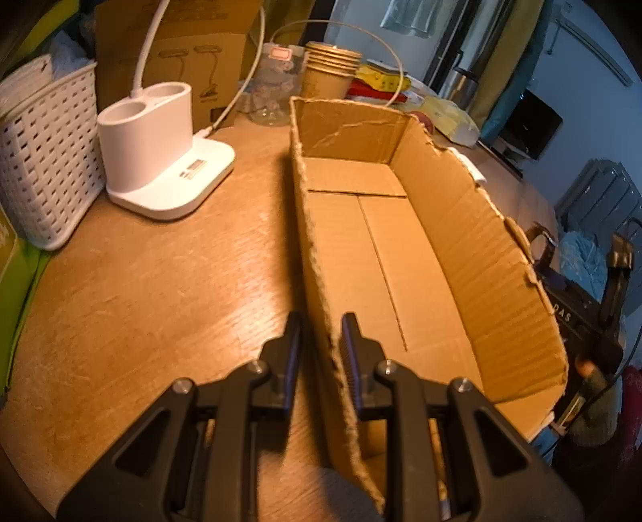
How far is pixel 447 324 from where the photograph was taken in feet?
0.490

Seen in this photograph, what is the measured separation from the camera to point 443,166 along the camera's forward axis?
16.9 cm

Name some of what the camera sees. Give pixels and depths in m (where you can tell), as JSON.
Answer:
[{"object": "white lattice basket", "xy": [43, 157]}, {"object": "empty open cardboard box", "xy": [384, 257], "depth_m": 0.174}]

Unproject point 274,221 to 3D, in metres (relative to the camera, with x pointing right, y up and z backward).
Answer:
(-0.032, 0.027, -0.176)

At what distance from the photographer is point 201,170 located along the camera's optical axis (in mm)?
174

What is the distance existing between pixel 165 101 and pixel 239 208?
0.106 metres

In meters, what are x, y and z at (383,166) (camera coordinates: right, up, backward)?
(0.069, 0.096, -0.239)

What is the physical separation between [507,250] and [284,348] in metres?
0.138

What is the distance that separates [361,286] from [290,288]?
0.046 meters

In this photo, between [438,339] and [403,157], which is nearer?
[438,339]

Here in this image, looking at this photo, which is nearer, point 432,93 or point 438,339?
point 438,339

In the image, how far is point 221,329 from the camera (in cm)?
12.2

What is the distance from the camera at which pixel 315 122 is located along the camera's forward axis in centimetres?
19.9

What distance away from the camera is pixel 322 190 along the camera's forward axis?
0.204m

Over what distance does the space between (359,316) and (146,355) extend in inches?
4.94

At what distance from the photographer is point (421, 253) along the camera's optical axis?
7.19 inches

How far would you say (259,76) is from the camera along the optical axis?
219 millimetres

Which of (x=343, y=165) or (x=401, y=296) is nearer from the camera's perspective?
(x=401, y=296)
